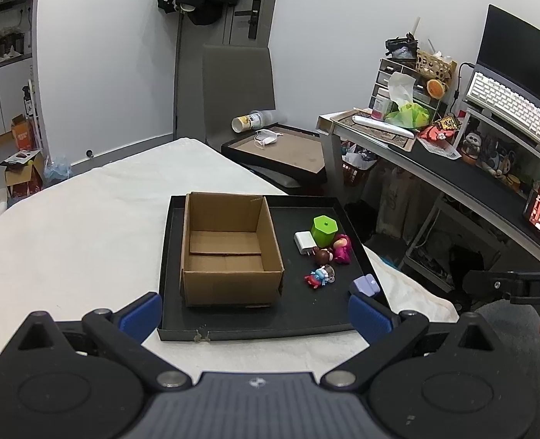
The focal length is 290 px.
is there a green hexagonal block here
yes
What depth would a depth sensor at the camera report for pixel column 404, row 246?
Depth: 117.3 centimeters.
